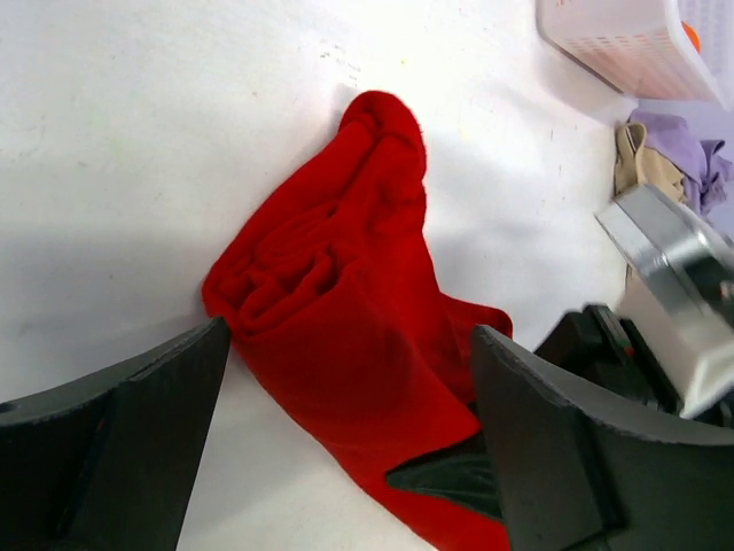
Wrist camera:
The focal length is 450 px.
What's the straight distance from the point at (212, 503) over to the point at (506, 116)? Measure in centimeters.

About 33 centimetres.

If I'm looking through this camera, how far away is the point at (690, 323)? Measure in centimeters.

About 16 centimetres.

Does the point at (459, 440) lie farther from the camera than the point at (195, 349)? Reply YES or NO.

YES.

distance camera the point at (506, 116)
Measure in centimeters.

About 35 centimetres.

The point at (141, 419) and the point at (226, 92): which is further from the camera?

The point at (226, 92).

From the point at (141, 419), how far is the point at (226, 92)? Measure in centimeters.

About 14 centimetres.

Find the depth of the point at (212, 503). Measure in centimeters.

About 19 centimetres.

